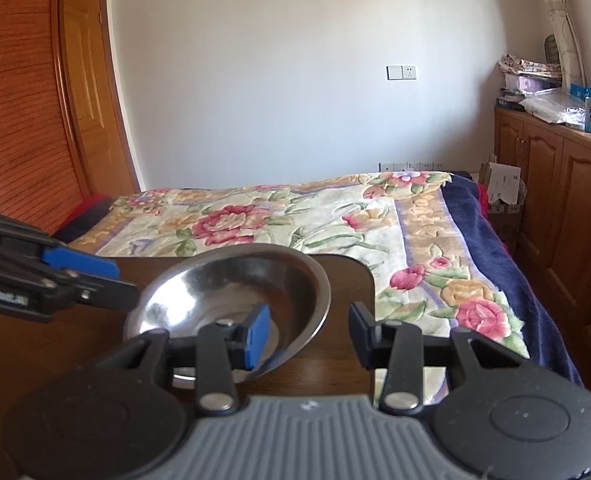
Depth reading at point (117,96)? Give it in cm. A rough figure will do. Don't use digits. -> one hundred ninety-one centimetres
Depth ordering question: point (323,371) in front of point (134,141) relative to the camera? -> yep
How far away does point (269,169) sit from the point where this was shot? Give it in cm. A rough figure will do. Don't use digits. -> two hundred six centimetres
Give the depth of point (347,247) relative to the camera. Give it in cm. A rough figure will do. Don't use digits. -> eighty-one centimetres
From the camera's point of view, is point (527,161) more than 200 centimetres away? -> nope
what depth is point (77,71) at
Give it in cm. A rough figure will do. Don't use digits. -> one hundred fifty-one centimetres
